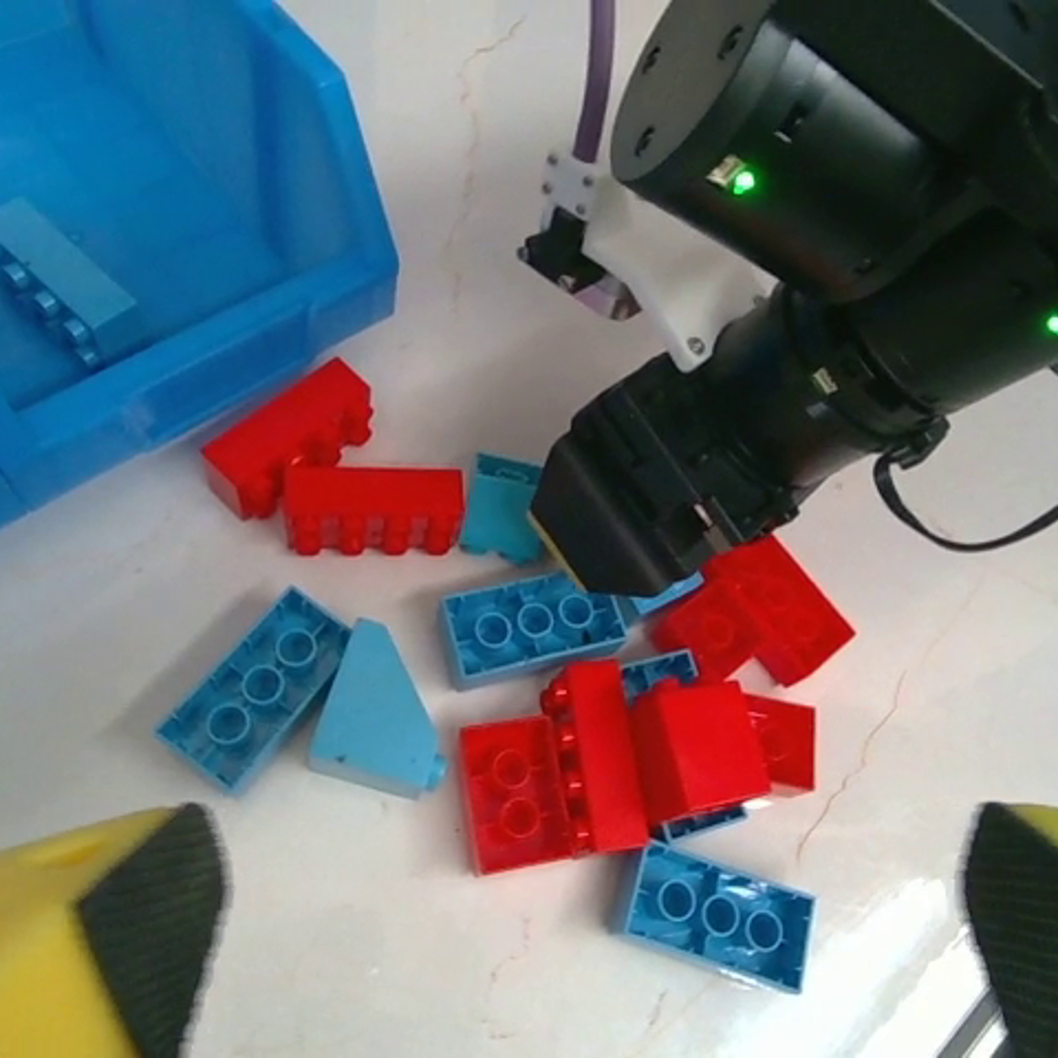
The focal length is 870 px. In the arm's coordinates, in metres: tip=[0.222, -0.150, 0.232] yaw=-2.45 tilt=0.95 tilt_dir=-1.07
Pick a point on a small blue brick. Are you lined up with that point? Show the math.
Small blue brick: pixel (527, 627)
Spot straight below the gripper: (425, 934)
Offset right in the image ≈ 0.030 m
Offset up in the image ≈ 0.105 m
Image right, in the arm's axes = (cos(yaw), sin(yaw)) = (cos(-2.45), sin(-2.45)) = (-0.770, -0.638)
Image up, in the arm's axes = (-sin(yaw), cos(yaw)) = (0.638, -0.770)
Move = offset right · image right + offset up · image up = 0.030 · (-0.770, -0.638) + 0.105 · (0.638, -0.770) = (0.044, -0.100) m
New position = tip + move = (0.222, -0.150) + (0.044, -0.100) = (0.266, -0.250) m
Length of the move = √(0.044² + (-0.100)²) = 0.109 m
Lined up (within 0.02 m)? 0.109 ≥ 0.02, so no
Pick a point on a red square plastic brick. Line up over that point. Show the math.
Red square plastic brick: pixel (695, 739)
Spot straight below the gripper: (425, 934)
Offset right in the image ≈ 0.077 m
Offset up in the image ≈ 0.056 m
Image right, in the arm's axes = (cos(yaw), sin(yaw)) = (cos(-2.45), sin(-2.45)) = (-0.770, -0.638)
Image up, in the arm's axes = (-sin(yaw), cos(yaw)) = (0.638, -0.770)
Move = offset right · image right + offset up · image up = 0.077 · (-0.770, -0.638) + 0.056 · (0.638, -0.770) = (-0.024, -0.092) m
New position = tip + move = (0.222, -0.150) + (-0.024, -0.092) = (0.198, -0.242) m
Length of the move = √((-0.024)² + (-0.092)²) = 0.095 m
Lined up to begin with (within 0.02 m)? 0.095 ≥ 0.02, so no
